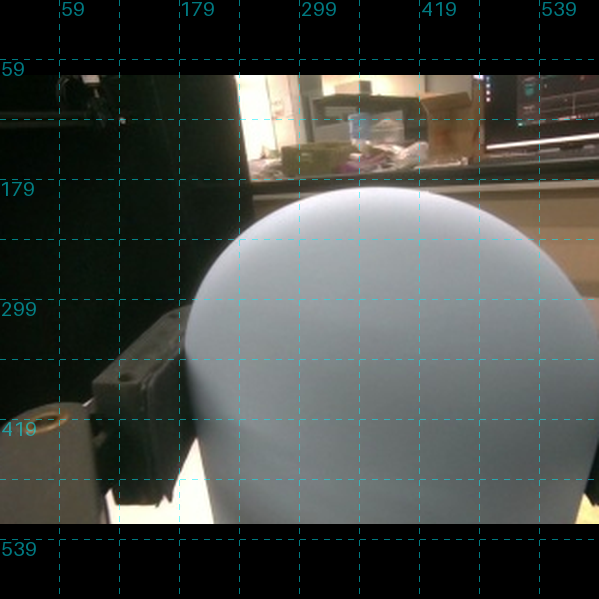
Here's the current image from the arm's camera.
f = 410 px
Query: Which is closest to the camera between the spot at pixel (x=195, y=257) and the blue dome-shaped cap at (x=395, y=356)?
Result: The blue dome-shaped cap at (x=395, y=356)
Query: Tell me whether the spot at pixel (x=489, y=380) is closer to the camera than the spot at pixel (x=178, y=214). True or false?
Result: True
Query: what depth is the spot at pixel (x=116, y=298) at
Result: 4.4 ft
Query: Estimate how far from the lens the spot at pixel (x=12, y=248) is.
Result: 3.7 ft
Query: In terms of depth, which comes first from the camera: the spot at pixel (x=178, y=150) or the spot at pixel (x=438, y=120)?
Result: The spot at pixel (x=178, y=150)
